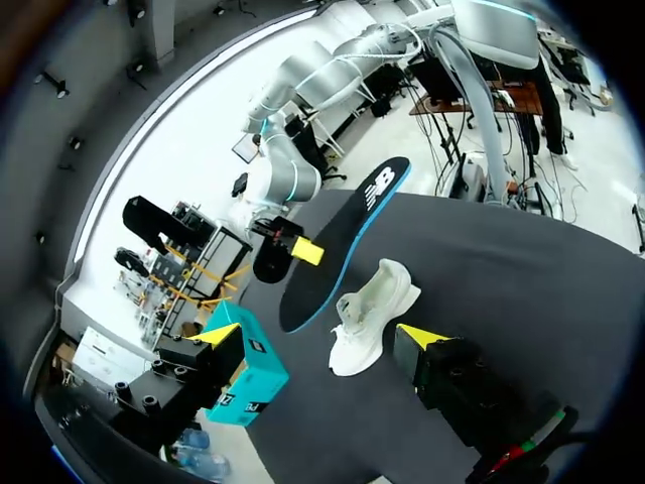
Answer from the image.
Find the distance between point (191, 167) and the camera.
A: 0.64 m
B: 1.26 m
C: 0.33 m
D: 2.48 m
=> D
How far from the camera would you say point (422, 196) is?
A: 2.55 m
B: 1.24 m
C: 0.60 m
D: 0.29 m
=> C
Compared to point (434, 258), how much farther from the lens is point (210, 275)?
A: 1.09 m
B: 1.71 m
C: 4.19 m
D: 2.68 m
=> B
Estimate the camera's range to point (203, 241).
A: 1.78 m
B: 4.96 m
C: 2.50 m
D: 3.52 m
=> C
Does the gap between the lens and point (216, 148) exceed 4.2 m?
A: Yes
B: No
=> B
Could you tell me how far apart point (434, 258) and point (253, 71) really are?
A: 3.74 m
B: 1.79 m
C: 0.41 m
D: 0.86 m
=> A
